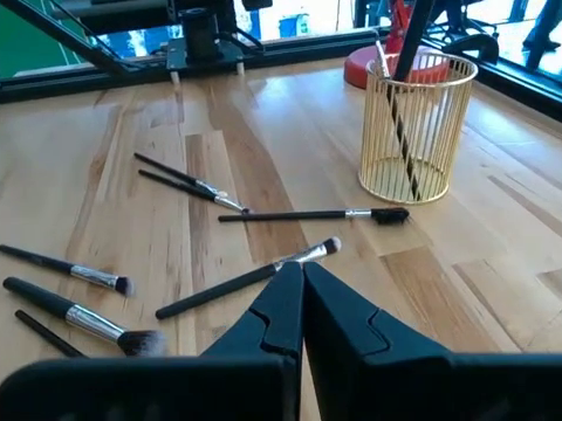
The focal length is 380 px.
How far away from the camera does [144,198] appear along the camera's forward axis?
34.5 centimetres

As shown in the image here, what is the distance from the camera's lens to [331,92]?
52.8cm

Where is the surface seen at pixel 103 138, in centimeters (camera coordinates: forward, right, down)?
(44.9, -21.3, -8.7)

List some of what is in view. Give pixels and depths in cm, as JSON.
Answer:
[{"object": "cup", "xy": [417, 123], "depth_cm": 28.3}, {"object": "wooden tabletop", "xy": [498, 269], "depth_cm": 25.4}]

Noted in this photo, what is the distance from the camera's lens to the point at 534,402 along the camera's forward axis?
0.036 m

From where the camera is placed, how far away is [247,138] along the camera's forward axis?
430 mm

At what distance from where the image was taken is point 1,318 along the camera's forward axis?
24.0cm

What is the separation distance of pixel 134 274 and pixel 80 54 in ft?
1.488

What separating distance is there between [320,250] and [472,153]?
0.208 meters

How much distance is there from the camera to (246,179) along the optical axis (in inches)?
14.17

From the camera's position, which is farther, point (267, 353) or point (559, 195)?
point (559, 195)

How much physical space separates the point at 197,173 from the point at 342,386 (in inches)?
12.91

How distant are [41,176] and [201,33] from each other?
342 mm

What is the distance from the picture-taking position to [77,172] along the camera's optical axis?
1.275 ft

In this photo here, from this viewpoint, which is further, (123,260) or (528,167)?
(528,167)

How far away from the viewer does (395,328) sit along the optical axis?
68 mm

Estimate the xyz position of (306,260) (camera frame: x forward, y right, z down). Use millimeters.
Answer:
(268, 18, 35)

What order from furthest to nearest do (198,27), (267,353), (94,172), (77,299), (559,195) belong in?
(198,27) > (94,172) > (559,195) > (77,299) > (267,353)
